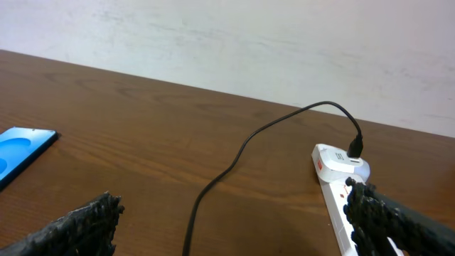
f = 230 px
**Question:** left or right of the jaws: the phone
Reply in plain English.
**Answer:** Hmm, left.

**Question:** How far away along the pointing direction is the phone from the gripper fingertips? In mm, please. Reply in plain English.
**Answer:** Looks like 226 mm.

